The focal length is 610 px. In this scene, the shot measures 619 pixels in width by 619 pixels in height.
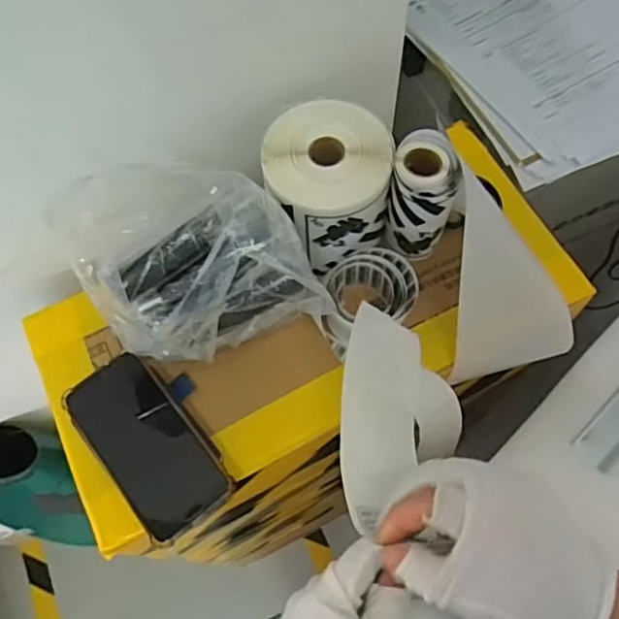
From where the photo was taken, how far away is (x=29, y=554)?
143.4cm

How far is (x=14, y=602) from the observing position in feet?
4.657

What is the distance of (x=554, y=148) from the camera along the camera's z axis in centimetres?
70.0

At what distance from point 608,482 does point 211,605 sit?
4.404 ft

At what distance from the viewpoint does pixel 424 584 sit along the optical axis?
1.103 ft

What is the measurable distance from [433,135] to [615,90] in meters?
0.399

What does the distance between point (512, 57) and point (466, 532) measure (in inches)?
25.40

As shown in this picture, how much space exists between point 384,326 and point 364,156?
0.135 metres

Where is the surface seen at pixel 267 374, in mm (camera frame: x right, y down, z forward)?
(-38, 59, 548)

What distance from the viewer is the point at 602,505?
1.855 feet

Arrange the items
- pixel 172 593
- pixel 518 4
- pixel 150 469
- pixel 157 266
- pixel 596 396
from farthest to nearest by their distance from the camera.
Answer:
1. pixel 172 593
2. pixel 150 469
3. pixel 518 4
4. pixel 596 396
5. pixel 157 266

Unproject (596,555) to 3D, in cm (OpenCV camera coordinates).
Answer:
(15.3, 13.1, 32.7)

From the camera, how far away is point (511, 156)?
0.707 metres

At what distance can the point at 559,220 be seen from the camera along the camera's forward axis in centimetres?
99.7

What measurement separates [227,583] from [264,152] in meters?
1.481

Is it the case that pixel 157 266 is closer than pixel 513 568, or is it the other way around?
pixel 513 568

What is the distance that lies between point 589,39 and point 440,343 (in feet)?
1.635

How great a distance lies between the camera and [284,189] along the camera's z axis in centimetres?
47.1

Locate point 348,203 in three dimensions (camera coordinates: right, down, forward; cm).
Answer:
(3.0, -8.2, 47.3)

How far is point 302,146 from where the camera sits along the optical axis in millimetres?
480

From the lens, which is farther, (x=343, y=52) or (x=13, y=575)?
(x=13, y=575)

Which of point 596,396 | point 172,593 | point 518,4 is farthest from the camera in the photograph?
point 172,593

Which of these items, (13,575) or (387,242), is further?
(13,575)
